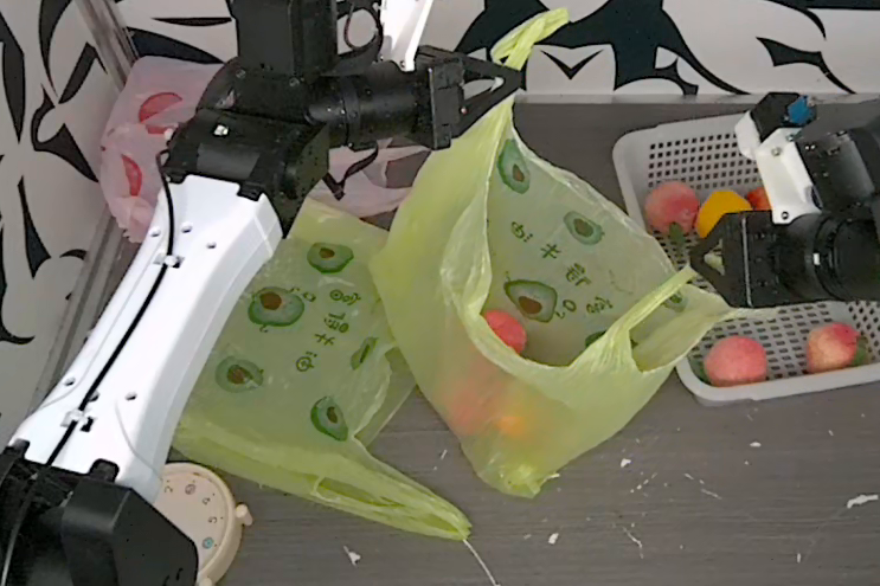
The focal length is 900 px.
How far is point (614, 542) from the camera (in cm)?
86.4
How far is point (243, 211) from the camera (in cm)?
51.7
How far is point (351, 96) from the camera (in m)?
0.627
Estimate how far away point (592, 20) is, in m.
1.165
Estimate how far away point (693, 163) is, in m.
1.083
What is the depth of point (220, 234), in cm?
50.8
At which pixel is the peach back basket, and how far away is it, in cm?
(833, 345), 92.5 cm
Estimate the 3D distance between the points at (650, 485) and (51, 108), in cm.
80.2
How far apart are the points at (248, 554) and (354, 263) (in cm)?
32.4
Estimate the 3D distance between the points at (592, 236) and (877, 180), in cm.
30.5
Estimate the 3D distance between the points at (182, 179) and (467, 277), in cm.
27.2
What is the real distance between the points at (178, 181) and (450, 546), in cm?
49.0
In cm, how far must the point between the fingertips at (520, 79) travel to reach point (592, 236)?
15.1
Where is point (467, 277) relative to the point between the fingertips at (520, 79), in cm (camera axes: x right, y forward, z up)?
-4.4, 2.2, -16.1
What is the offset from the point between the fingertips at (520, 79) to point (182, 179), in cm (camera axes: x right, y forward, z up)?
-19.7, -19.0, -8.2
